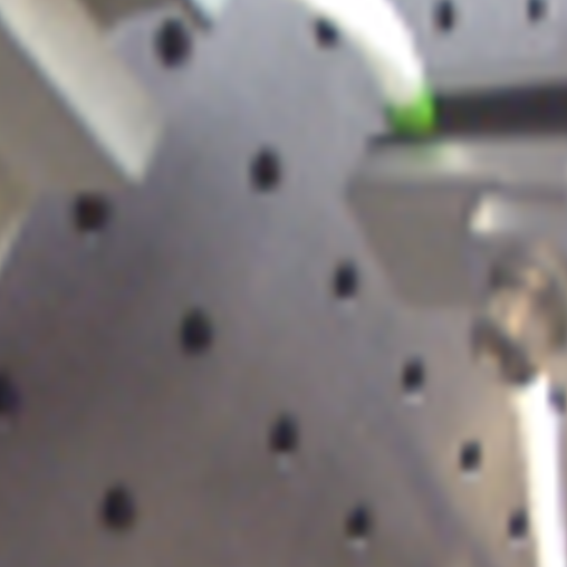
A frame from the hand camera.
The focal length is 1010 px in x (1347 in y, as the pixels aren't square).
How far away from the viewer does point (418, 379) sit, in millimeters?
around 207 mm
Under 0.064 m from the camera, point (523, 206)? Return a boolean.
false
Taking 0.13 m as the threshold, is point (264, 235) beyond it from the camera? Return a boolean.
true
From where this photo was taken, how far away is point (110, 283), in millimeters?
around 152 mm
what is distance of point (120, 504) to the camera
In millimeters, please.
around 160 mm
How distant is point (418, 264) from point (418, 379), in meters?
around 0.074 m
